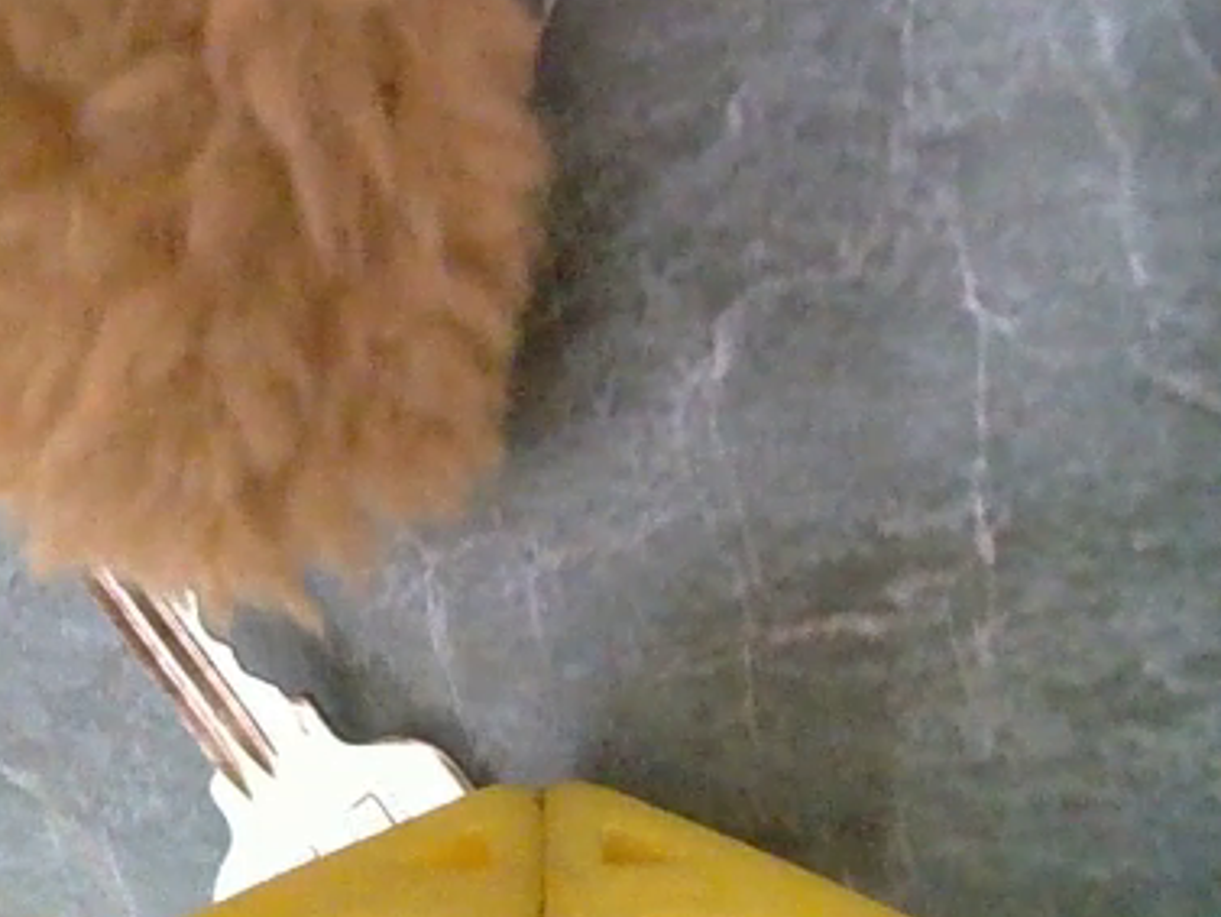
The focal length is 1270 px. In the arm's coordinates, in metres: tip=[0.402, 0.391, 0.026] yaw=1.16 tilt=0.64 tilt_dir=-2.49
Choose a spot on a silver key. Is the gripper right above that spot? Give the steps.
Silver key: pixel (263, 753)
Where the gripper would land: (576, 831)
Offset right in the picture ≈ -0.031 m
Offset up in the picture ≈ -0.001 m
Picture right, in the arm's axes = (cos(yaw), sin(yaw)) = (cos(1.16), sin(1.16)) = (0.399, 0.917)
Picture up, in the arm's axes = (-sin(yaw), cos(yaw)) = (-0.917, 0.399)
Move = offset right · picture right + offset up · picture up = -0.031 · (0.399, 0.917) + (-0.001) · (-0.917, 0.399) = (-0.011, -0.029) m
New position = tip + move = (0.402, 0.391) + (-0.011, -0.029) = (0.391, 0.362) m
Distance to move = √((-0.011)² + (-0.029)²) = 0.031 m
Lined up (within 0.02 m)? 0.031 ≥ 0.02, so no
